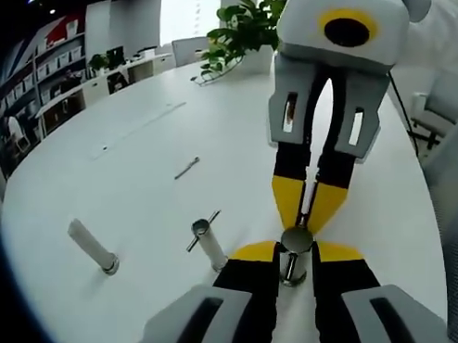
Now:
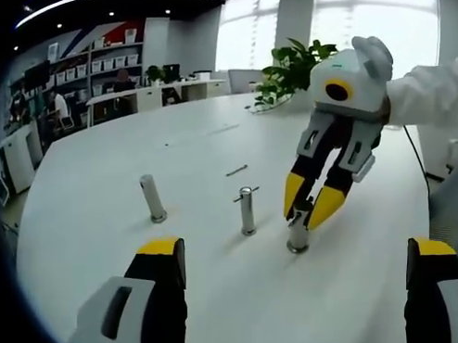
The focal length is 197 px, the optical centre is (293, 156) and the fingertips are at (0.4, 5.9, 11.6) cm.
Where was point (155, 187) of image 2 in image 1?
[88, 231]
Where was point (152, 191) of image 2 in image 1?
[87, 238]
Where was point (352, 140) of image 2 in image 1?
[349, 105]
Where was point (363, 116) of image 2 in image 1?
[376, 69]
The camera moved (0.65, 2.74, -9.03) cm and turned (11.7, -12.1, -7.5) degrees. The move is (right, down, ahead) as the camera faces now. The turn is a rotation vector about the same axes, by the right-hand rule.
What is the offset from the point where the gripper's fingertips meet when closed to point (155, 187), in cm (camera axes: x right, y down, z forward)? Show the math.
In image 1: (88, 231)
Lens distortion: too large to triangulate
Estimated depth ≈ 20.6 cm
Right of the camera ≈ -17.7 cm
Down from the camera ≈ 4.0 cm
Offset = (right, down, depth) - fingertips = (-17.7, 4.0, 20.6) - (0.4, 5.9, 11.6) = (-18.1, -1.9, 9.0) cm
Between the fingers? no
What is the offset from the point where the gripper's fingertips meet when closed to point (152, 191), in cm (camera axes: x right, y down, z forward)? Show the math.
In image 1: (87, 238)
Lens distortion: too large to triangulate
Estimated depth ≈ 19.8 cm
Right of the camera ≈ -17.6 cm
Down from the camera ≈ 4.4 cm
Offset = (right, down, depth) - fingertips = (-17.6, 4.4, 19.8) - (0.4, 5.9, 11.6) = (-18.0, -1.5, 8.2) cm
Between the fingers? no
